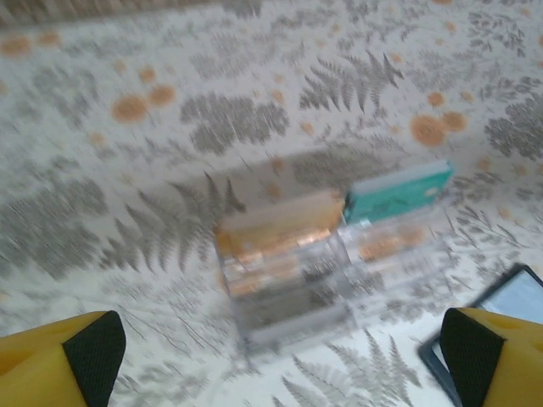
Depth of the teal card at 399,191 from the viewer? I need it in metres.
~0.251 m

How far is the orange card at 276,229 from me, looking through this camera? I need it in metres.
~0.235 m

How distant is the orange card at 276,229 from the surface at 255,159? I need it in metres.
~0.161 m

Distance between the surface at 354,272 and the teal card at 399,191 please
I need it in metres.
~0.118 m

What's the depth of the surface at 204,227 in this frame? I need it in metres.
~0.344 m

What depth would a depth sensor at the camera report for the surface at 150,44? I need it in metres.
~0.434 m

